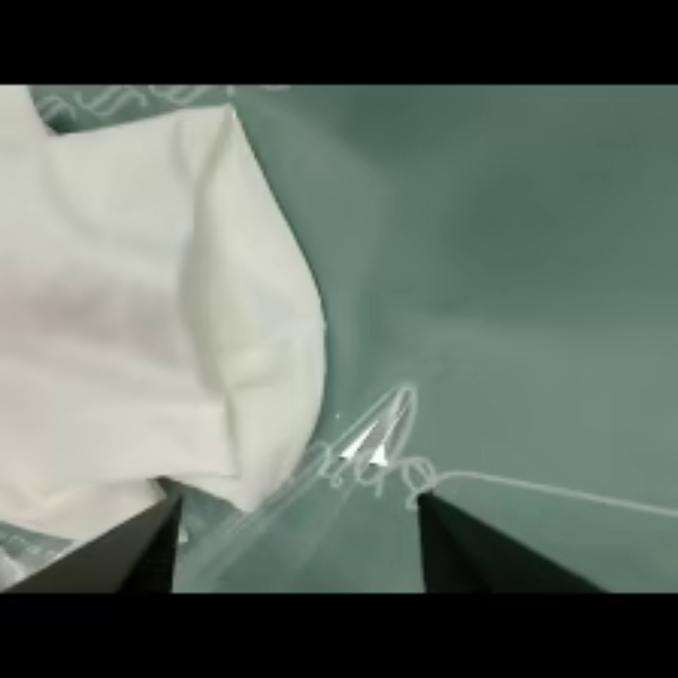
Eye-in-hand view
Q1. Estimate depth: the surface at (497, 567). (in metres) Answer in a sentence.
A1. The surface at (497, 567) sits 0.144 m from the camera.

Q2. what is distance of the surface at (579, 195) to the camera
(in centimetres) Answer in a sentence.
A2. Relative to the camera, the surface at (579, 195) sits at a depth of 15.7 cm.

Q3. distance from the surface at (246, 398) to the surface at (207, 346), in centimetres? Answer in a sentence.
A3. Going straight from the surface at (246, 398) to the surface at (207, 346) covers 2.3 cm.

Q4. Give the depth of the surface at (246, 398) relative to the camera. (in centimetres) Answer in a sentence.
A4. Relative to the camera, the surface at (246, 398) sits at a depth of 25.0 cm.

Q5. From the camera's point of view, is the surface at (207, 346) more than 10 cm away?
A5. yes

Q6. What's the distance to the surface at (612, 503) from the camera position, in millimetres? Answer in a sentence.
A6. The depth of the surface at (612, 503) is 183 mm.

